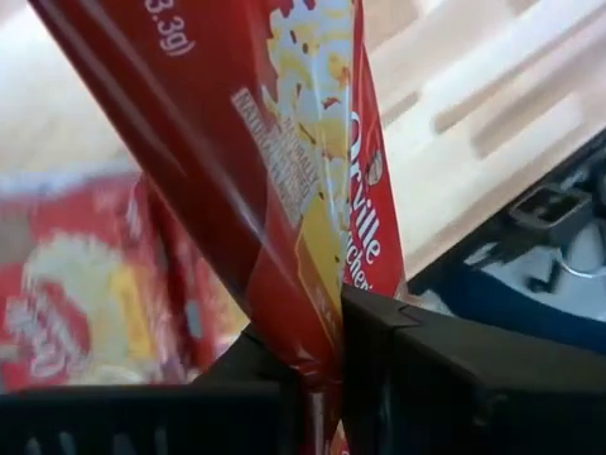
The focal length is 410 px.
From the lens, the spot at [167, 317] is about 11.0 inches away.
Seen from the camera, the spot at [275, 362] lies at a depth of 2.5 inches.
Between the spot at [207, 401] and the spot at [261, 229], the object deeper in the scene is the spot at [261, 229].
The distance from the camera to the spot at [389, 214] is 5.4 inches.
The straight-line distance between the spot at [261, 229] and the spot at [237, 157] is 0.5 inches.
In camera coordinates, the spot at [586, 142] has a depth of 17.1 inches.
